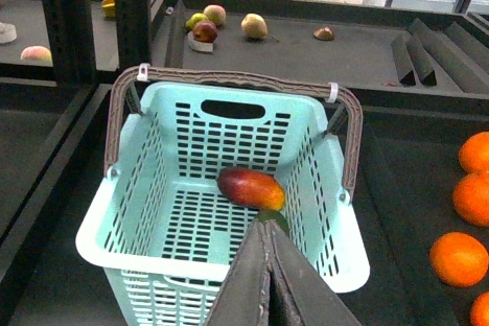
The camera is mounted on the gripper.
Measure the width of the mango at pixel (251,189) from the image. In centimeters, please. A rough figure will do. 6 centimeters
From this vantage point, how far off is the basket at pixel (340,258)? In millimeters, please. 440 millimeters
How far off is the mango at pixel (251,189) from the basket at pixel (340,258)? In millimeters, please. 276 millimeters
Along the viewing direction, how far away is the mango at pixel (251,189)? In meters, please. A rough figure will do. 0.70 meters
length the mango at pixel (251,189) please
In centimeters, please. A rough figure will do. 12 centimeters
